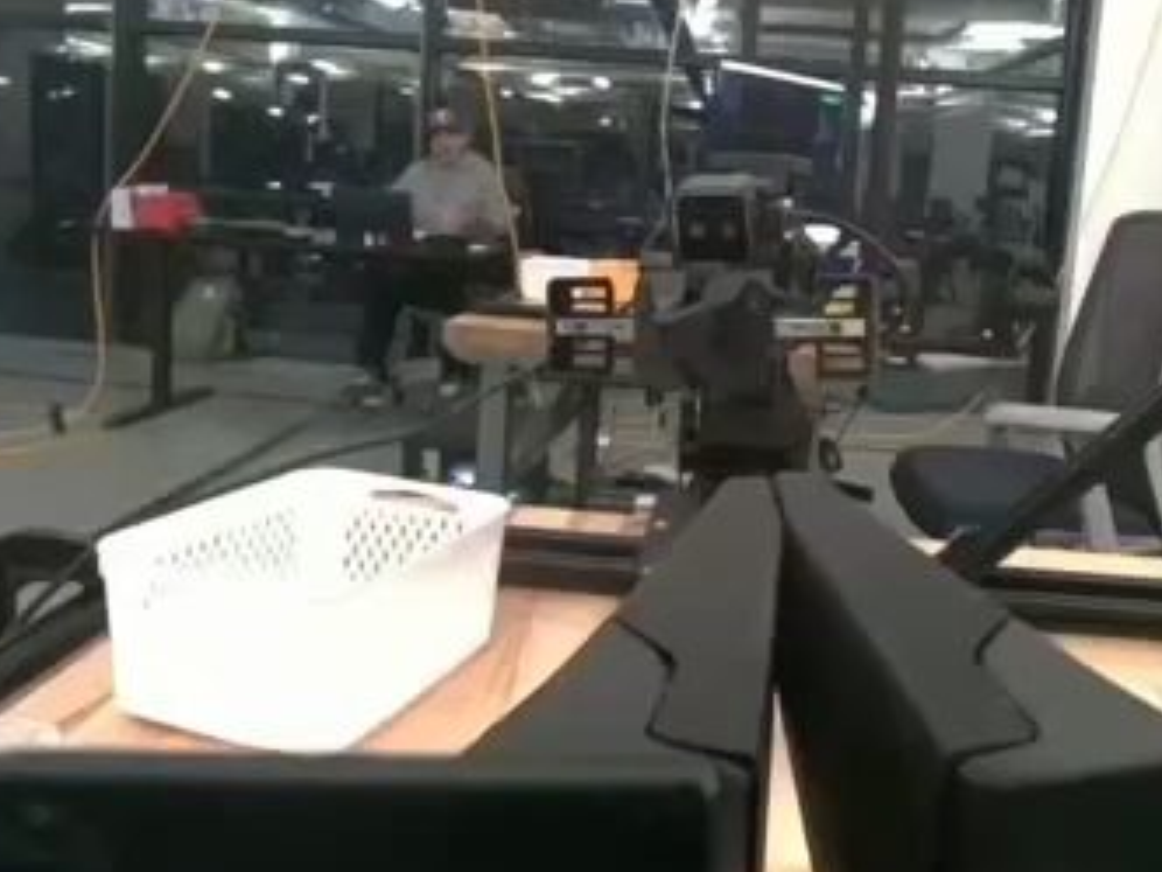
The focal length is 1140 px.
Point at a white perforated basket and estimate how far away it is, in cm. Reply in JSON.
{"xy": [309, 649], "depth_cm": 52.2}
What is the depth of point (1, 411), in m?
4.237
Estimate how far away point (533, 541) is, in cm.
83.4
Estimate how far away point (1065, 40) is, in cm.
468.2
